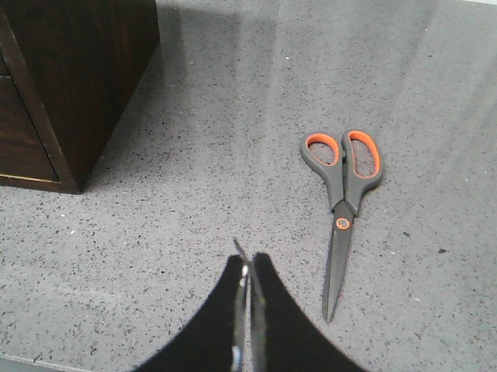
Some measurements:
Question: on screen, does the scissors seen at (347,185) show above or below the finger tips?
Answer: In the picture, the scissors seen at (347,185) is above the finger tips.

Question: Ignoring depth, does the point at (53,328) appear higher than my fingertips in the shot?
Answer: Nope.

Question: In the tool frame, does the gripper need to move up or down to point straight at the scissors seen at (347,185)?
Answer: It's down in the gripper's frame.

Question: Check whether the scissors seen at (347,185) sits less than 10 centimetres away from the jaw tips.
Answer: nope

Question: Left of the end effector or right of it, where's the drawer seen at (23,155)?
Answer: Hmm, left.

